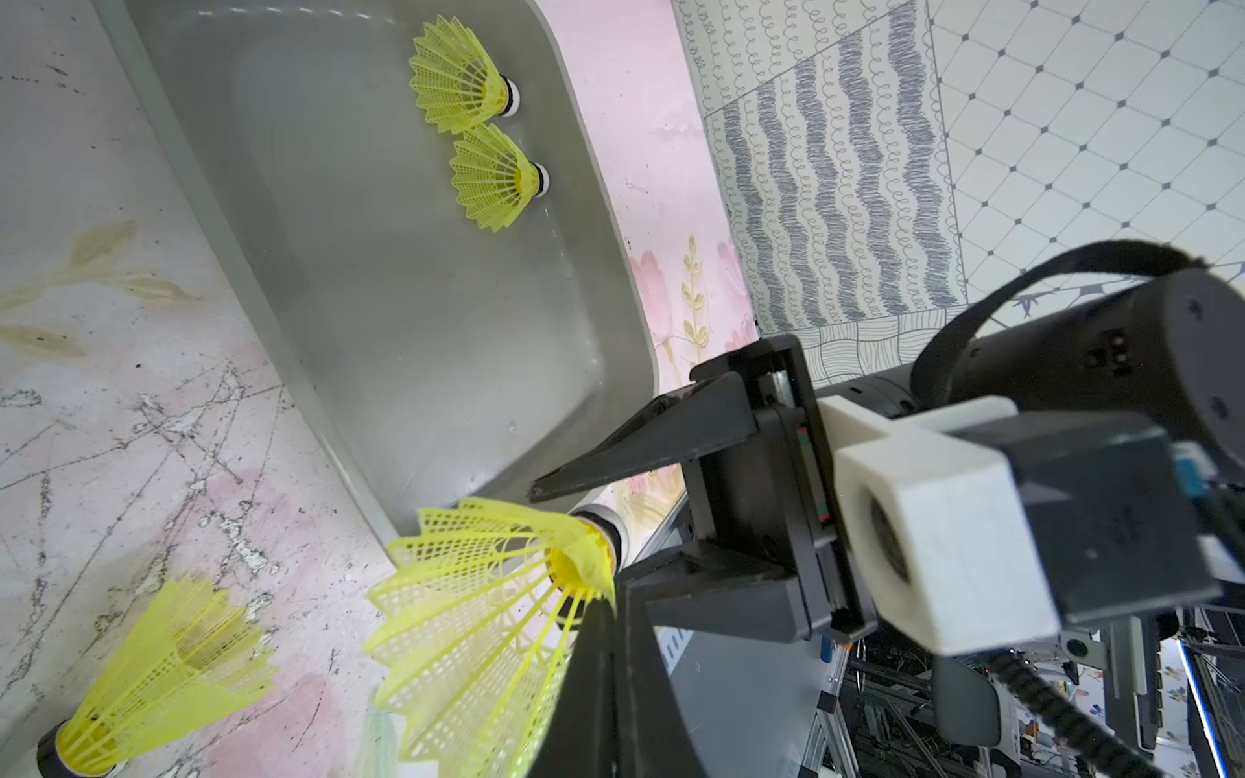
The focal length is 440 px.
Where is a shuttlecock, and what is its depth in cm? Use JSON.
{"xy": [464, 93], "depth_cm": 31.3}
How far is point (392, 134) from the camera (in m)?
0.295
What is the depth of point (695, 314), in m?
0.565
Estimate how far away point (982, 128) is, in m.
0.507
